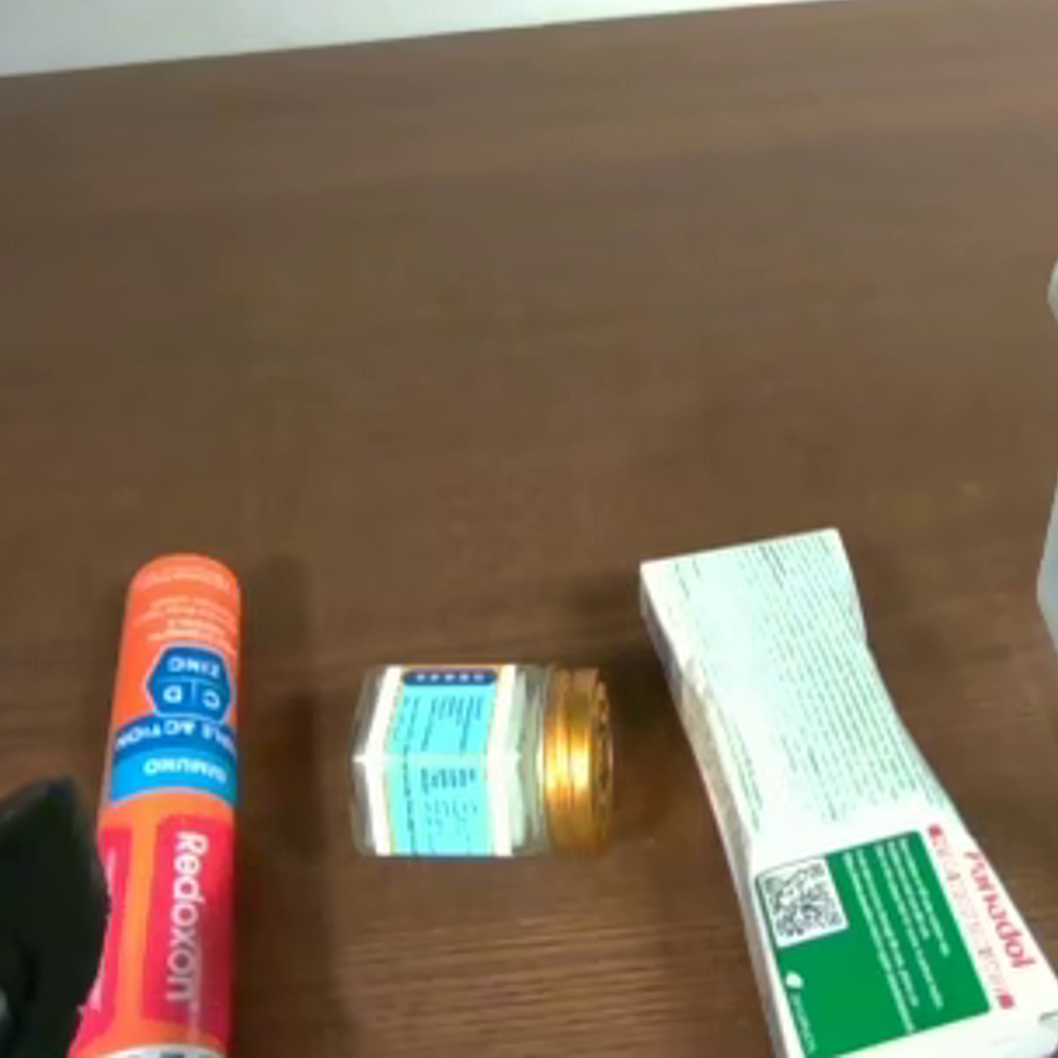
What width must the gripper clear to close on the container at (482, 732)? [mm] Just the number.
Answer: 53
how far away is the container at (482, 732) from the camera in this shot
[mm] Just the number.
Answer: 230
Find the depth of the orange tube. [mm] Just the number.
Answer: 214
